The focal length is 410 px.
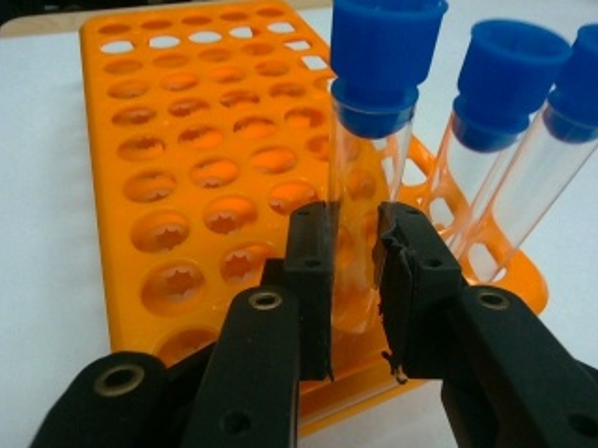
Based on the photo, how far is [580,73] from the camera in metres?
0.075

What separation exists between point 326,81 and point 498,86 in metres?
0.140

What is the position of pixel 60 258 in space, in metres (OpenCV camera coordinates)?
(-0.105, 0.015, 0.182)

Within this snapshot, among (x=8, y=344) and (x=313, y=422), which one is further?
(x=8, y=344)

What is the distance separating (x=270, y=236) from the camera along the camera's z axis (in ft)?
0.434

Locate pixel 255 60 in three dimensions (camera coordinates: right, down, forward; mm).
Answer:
(-22, -84, 209)

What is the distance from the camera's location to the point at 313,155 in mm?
161

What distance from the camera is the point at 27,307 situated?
16.6 centimetres

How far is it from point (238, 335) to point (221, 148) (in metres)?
0.110

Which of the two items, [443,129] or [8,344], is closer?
[8,344]

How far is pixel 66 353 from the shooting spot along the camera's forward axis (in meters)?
0.153

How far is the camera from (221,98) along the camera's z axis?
187 millimetres

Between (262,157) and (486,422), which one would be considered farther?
(262,157)

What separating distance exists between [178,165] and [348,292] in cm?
9.2

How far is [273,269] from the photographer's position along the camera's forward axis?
88mm

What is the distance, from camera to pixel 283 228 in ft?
0.442

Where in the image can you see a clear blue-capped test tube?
(369, 168)

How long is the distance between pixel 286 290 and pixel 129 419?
0.033m
